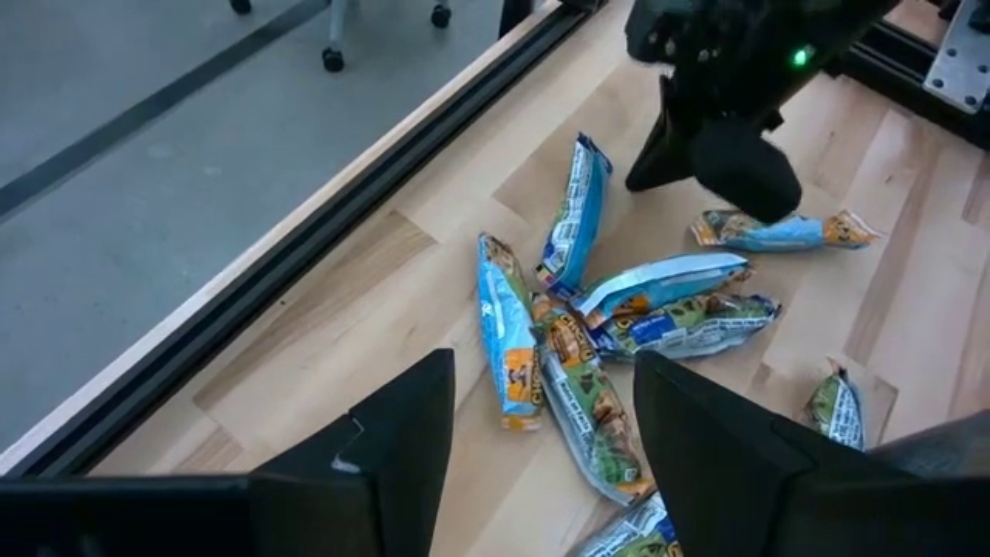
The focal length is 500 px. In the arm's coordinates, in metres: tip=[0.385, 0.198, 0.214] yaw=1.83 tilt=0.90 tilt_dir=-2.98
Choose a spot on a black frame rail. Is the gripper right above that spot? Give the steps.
Black frame rail: at (126, 404)
Going straight down, the gripper lands at: (478, 501)
Error right in the picture ≈ -0.193 m
Error up in the picture ≈ 0.043 m
Picture right, in the arm's axes = (cos(yaw), sin(yaw)) = (cos(1.83), sin(1.83)) = (-0.256, 0.967)
Picture up, in the arm's axes = (-sin(yaw), cos(yaw)) = (-0.967, -0.256)
Move = error right × picture right + error up × picture up = -0.193 × (-0.256, 0.967) + 0.043 × (-0.967, -0.256) = (0.008, -0.198) m
Goal = tip + move = (0.385, 0.198) + (0.008, -0.198) = (0.393, 0.000) m
Distance to move = √(0.008² + (-0.198)²) = 0.198 m
Lined up (within 0.02 m)? 0.198 ≥ 0.02, so no
